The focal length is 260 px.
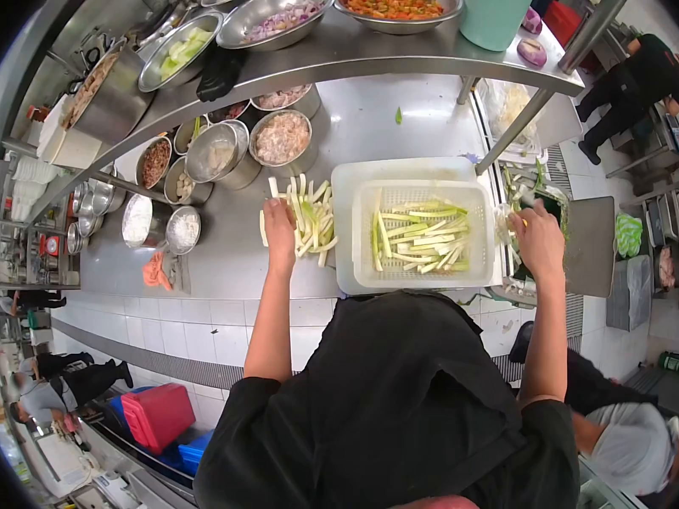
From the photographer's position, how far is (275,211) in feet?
1.548

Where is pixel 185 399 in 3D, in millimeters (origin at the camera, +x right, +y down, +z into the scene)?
(-1406, 1305, 1780)

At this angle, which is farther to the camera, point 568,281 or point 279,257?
point 568,281

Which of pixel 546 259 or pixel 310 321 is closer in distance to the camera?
pixel 546 259

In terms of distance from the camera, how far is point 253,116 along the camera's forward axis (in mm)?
679

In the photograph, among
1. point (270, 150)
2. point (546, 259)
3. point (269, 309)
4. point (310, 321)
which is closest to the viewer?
point (546, 259)

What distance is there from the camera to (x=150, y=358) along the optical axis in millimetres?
1985

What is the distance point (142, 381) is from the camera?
1904mm

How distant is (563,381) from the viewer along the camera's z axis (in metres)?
0.273

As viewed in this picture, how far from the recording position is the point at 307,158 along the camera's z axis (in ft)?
2.314

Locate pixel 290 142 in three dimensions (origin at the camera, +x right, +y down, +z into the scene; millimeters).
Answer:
(-131, -291, 629)

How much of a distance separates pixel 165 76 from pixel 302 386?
0.469 m

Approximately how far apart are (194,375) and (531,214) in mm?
2474

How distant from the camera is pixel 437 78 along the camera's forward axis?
0.690m

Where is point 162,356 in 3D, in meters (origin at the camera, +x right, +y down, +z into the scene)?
(-1.694, 0.965, 1.912)

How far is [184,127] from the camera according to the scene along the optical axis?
0.750 meters

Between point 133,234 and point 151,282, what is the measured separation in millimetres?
196

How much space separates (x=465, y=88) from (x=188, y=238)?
1.010 metres

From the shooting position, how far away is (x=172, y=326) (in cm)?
190.0

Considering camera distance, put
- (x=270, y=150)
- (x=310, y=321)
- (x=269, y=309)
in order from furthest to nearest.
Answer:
(x=310, y=321) > (x=270, y=150) > (x=269, y=309)

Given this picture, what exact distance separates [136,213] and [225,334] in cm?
131.5

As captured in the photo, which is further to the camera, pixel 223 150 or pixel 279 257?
pixel 223 150

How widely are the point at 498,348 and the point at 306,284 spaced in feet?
4.801
